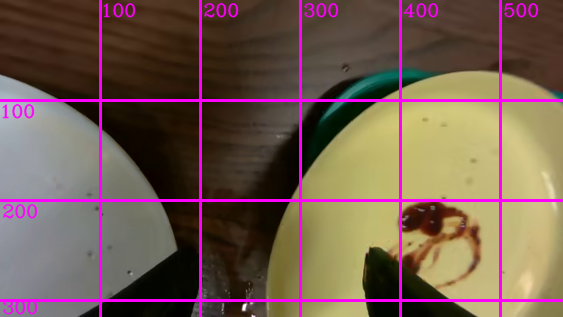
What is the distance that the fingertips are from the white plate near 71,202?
116mm in a straight line.
